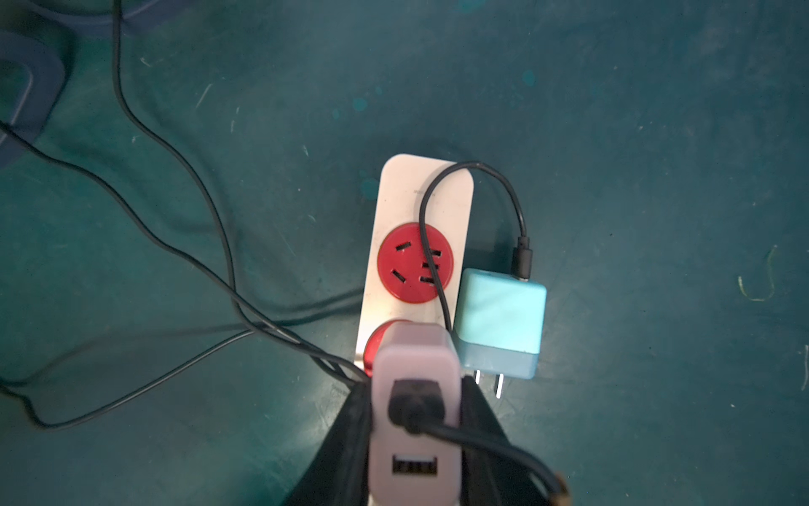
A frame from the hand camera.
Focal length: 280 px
How far off is the teal adapter at [501, 302] from whoever took this picture? [inches] Answer: 5.7 in
Give your best guess for how wide the teal adapter at [501, 302] is. [inches] Answer: 1.7 in
the depth at the pale pink plug adapter at [414, 464]? [inches] Answer: 2.6 in
